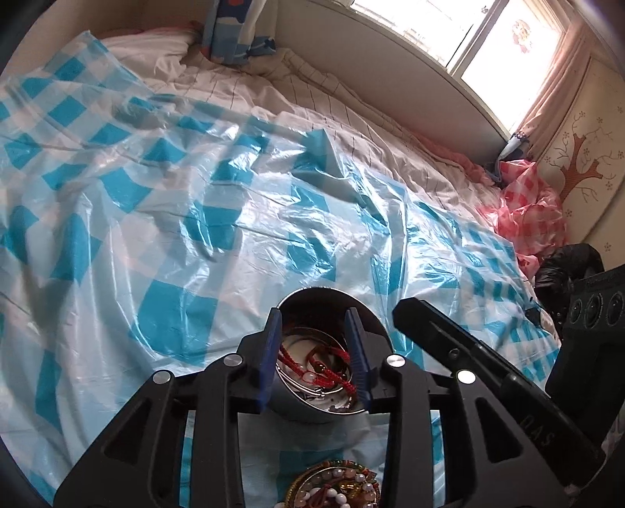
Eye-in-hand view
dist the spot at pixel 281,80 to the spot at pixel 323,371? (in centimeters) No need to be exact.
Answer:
around 89 centimeters
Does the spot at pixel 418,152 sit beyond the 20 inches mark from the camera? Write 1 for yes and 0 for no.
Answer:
1
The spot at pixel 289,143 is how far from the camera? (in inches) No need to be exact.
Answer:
around 16 inches
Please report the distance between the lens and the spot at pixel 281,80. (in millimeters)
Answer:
around 692 millimeters
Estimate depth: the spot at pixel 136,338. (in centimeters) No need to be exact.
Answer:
around 12 centimeters
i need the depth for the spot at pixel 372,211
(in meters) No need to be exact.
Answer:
around 0.40 meters
